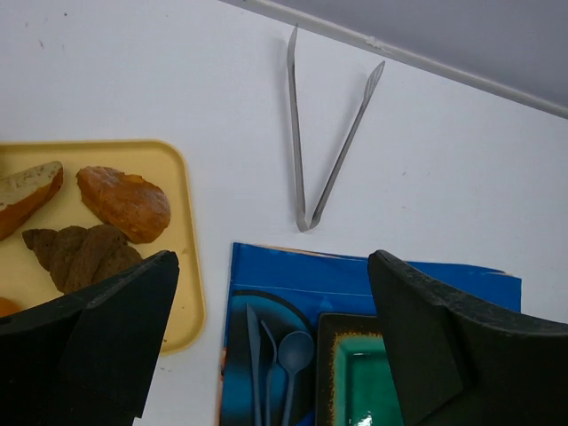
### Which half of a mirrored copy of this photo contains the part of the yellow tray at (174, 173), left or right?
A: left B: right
B: right

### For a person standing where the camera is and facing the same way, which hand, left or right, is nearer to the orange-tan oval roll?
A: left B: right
A: left

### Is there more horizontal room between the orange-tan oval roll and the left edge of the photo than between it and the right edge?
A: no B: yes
A: no

